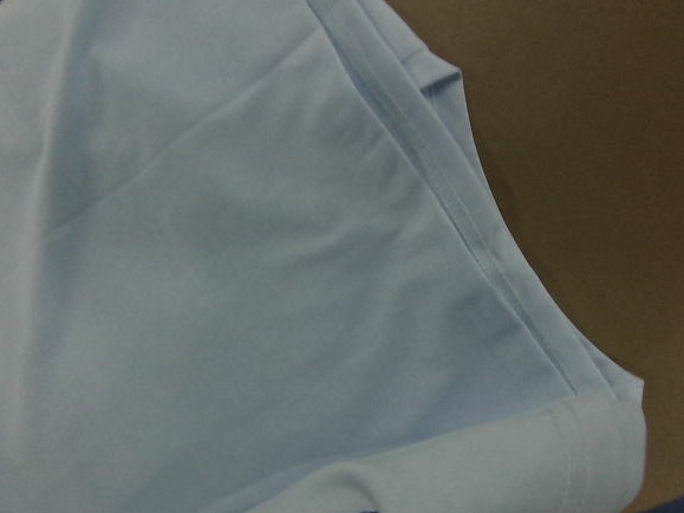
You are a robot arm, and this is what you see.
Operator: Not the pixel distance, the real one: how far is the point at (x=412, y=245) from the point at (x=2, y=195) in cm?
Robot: Straight line: 23.5 cm.
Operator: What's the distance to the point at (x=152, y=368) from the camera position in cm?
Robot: 29.0 cm or so.
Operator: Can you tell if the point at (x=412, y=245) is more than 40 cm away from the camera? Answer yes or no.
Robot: No
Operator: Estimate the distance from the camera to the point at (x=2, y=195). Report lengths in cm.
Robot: About 31.2 cm from the camera.
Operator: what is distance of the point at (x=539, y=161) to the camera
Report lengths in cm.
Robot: 24.8 cm or so.
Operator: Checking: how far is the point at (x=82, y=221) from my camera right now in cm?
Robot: Approximately 30.0 cm.
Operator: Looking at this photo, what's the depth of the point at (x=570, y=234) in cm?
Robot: It's roughly 24.5 cm from the lens.
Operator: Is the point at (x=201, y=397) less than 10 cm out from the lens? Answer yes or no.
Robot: No
